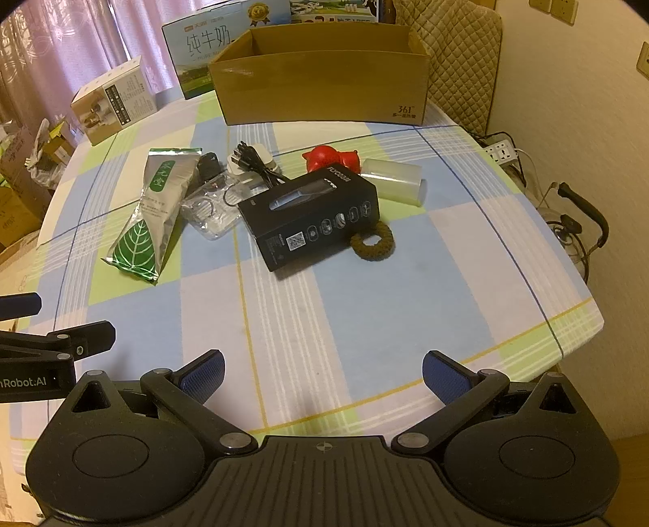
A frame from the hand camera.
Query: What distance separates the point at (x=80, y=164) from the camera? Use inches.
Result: 18.6 inches
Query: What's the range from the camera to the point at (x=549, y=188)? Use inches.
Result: 27.6 inches
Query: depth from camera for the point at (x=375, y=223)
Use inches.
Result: 12.1 inches
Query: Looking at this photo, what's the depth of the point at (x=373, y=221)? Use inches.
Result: 12.0 inches
